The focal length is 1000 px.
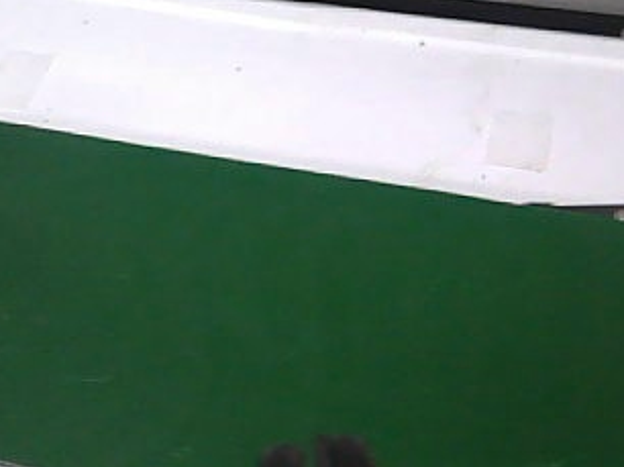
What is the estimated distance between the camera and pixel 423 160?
0.494m

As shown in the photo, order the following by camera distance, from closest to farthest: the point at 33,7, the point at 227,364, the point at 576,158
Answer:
1. the point at 227,364
2. the point at 576,158
3. the point at 33,7

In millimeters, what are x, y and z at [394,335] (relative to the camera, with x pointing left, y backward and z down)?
(-28, -345, 35)

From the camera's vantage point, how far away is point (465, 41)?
1.803 ft

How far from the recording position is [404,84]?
0.531 meters

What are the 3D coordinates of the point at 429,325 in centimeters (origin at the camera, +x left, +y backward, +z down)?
(-4.1, -34.7, 3.2)

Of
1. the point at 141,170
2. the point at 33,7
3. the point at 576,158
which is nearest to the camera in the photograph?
the point at 141,170

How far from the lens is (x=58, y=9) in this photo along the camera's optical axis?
1.937 feet

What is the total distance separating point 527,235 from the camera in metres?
0.369

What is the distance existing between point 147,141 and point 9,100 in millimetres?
86

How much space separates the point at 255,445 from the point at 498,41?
1.011 feet

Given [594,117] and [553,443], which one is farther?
[594,117]

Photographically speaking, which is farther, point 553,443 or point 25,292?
point 25,292

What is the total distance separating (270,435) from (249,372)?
25 mm

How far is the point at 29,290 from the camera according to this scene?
368 mm

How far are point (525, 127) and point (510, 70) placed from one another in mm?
44

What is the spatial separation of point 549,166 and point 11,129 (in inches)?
9.82

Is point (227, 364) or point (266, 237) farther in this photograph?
point (266, 237)

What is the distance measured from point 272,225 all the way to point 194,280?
37 millimetres

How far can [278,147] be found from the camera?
507 mm

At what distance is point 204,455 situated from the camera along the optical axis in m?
0.320

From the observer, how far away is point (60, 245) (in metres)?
0.380

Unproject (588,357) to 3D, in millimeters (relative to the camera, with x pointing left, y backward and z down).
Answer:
(-92, -334, 41)
